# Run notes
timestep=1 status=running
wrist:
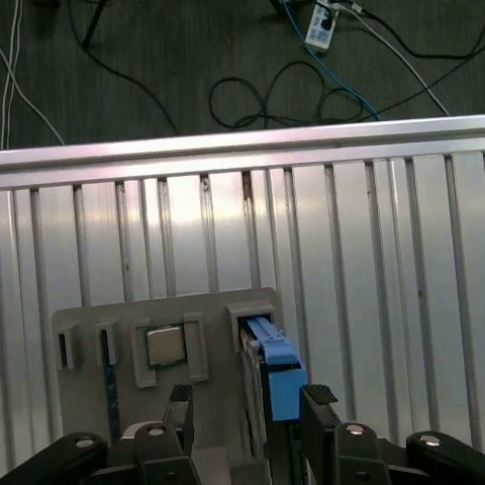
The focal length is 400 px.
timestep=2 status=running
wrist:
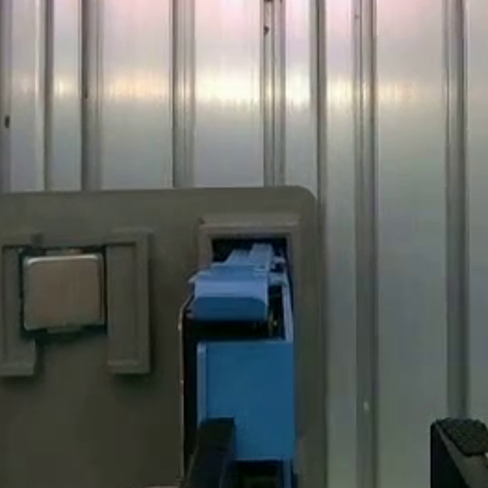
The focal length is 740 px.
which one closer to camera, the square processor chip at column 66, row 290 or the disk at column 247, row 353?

The disk

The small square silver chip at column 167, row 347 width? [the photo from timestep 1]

3.2 cm

